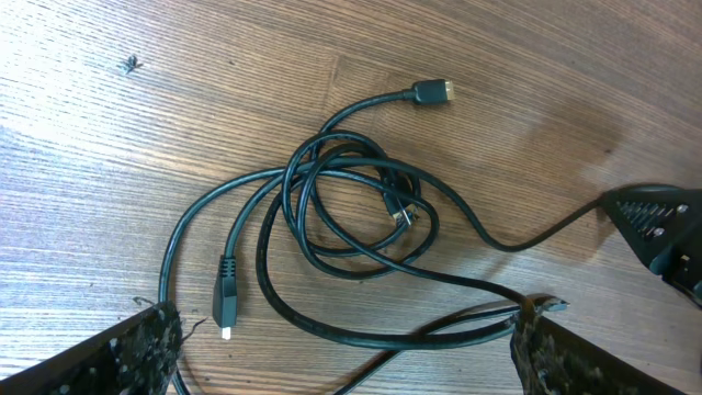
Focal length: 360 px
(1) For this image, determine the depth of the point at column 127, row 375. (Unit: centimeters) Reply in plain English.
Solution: The point at column 127, row 375 sits about 7.4cm away.
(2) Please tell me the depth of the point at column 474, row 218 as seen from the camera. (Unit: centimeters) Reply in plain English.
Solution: Close to 27.0cm.
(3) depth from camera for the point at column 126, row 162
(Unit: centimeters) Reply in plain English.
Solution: Looks like 20.5cm.
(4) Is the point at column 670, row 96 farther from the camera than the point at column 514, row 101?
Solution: yes
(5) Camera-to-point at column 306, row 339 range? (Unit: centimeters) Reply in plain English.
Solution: The camera is 25.5cm from the point at column 306, row 339.
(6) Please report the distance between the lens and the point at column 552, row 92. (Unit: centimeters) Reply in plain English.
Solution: Around 28.4cm.
